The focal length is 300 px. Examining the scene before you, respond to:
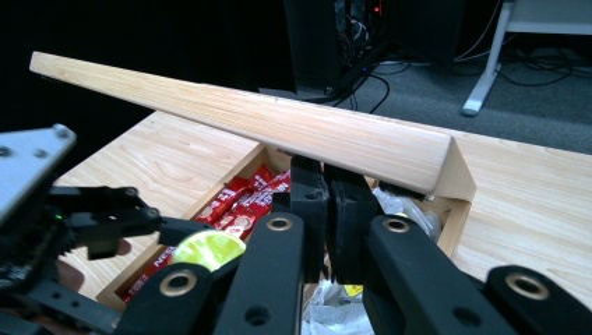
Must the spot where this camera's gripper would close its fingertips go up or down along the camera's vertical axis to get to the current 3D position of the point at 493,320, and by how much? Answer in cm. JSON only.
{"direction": "down", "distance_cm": 1.7}

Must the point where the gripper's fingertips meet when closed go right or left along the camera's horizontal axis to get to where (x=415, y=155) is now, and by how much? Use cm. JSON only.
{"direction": "right", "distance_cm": 1.8}

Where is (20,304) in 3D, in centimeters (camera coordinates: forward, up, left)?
(14.6, -6.6, 13.2)

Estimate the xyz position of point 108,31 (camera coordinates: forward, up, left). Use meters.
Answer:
(1.006, 0.454, 0.625)

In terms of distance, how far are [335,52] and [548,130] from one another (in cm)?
99.5

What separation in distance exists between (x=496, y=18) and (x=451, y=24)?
0.445 m

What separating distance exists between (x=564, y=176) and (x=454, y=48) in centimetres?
130.2

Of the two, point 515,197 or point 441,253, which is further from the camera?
point 515,197

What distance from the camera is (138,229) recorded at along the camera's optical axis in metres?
0.198

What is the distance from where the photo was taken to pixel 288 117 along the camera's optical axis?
86mm

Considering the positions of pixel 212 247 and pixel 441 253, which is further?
pixel 212 247

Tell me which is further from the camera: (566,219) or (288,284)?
(566,219)

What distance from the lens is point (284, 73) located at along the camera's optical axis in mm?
1677

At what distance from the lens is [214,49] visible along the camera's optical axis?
1.372 m

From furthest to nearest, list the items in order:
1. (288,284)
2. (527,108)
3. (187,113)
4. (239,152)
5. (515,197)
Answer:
(527,108) > (239,152) > (515,197) > (187,113) > (288,284)

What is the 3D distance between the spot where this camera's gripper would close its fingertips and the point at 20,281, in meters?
0.151

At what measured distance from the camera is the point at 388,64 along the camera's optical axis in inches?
75.49

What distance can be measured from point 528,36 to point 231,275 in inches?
89.33

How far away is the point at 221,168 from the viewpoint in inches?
18.23

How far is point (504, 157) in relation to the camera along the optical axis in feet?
1.218

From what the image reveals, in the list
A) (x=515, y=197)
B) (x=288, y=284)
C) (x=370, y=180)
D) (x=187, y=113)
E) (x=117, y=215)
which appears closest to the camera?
(x=288, y=284)

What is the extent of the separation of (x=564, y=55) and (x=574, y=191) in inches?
73.04

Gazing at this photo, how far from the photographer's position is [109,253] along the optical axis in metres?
0.211

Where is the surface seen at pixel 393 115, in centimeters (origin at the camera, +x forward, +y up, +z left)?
(154.8, 26.7, -49.8)

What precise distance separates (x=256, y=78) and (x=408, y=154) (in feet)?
5.617

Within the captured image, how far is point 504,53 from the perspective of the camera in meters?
1.745

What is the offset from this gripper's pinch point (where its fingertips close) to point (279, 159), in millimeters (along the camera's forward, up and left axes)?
(242, 15, 27)
